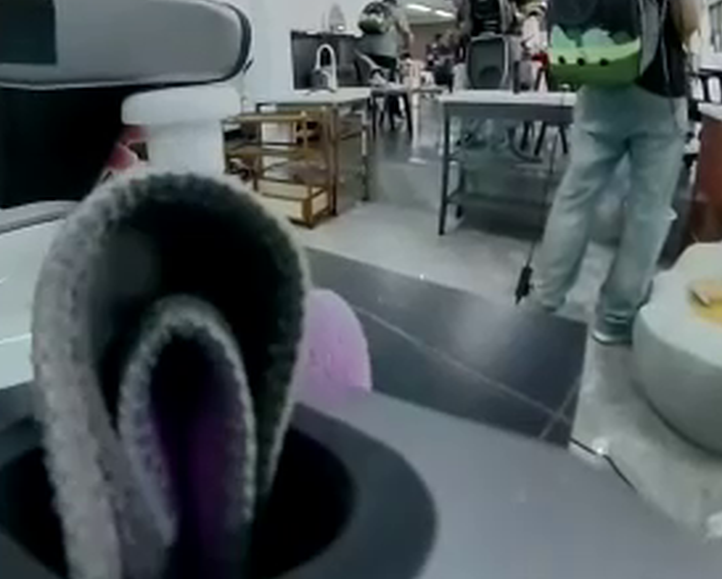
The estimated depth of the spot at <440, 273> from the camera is 2.1 m.
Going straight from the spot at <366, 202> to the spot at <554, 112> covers 1.4 m.
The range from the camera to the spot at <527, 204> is 2.4 m.
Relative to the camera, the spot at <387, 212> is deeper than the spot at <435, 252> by 0.5 m.
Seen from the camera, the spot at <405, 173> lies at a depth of 2.9 m.
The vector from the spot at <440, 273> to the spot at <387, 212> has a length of 0.9 m.
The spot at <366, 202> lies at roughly 3.0 m from the camera.
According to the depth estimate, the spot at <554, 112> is 2.0 m from the camera.
